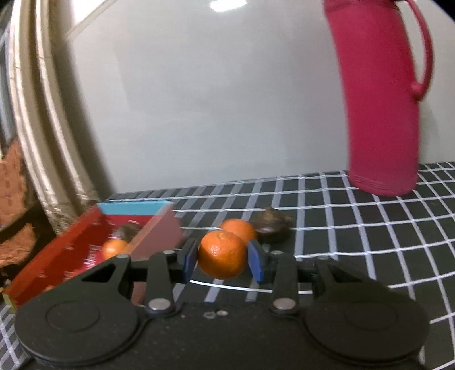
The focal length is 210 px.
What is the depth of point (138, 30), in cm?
34.8
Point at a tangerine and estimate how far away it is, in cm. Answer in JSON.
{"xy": [221, 253], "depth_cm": 11.8}
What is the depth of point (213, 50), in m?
0.336
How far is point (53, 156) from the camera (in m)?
0.471
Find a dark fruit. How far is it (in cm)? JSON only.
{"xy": [272, 225], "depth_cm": 22.6}
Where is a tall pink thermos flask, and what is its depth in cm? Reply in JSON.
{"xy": [383, 93], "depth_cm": 18.5}
